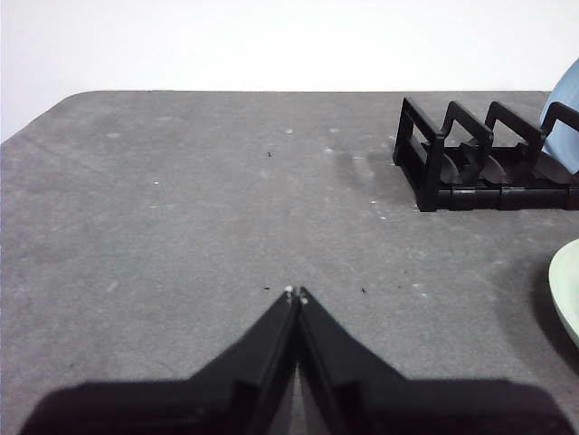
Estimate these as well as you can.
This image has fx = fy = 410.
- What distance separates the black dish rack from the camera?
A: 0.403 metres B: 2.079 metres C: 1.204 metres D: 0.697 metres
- A
